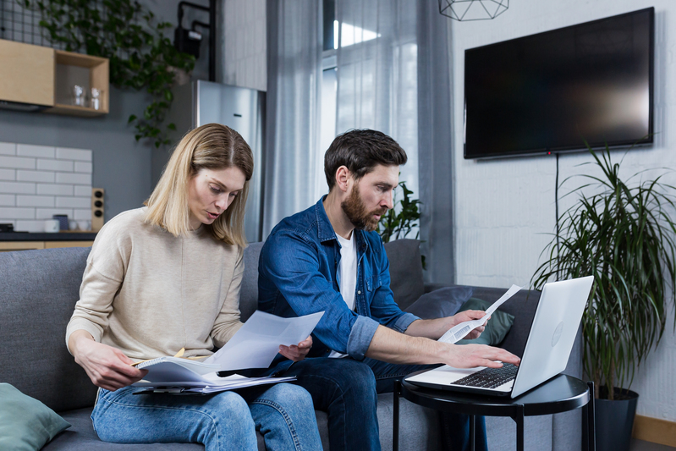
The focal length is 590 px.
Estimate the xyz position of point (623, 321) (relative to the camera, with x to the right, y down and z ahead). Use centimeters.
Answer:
(111, 38, 232)

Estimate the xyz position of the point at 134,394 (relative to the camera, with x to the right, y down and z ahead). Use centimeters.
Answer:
(-45, 37, 131)

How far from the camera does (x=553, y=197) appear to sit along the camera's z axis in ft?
9.00

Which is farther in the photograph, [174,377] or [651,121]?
[651,121]

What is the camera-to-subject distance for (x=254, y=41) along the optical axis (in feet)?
14.7

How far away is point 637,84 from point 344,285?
5.20 feet

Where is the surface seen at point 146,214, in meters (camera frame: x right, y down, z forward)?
(-0.47, -0.03, 1.47)

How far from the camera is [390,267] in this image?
245 cm

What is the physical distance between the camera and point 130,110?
180 inches

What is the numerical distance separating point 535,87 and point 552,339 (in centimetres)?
185

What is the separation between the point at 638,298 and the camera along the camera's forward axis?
2.26m

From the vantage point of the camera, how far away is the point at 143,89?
4633 mm

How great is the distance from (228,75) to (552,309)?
4076 mm

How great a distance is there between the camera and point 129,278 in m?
1.42

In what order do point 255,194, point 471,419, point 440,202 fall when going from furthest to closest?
point 255,194 → point 440,202 → point 471,419

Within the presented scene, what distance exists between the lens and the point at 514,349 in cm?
213

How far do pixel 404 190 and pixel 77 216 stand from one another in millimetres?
2581

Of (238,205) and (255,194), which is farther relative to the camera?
(255,194)

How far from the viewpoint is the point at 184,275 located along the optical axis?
1521 millimetres

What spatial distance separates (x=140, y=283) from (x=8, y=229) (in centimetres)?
293

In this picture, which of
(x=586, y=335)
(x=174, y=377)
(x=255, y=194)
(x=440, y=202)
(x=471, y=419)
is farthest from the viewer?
(x=255, y=194)

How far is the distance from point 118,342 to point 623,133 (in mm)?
2129
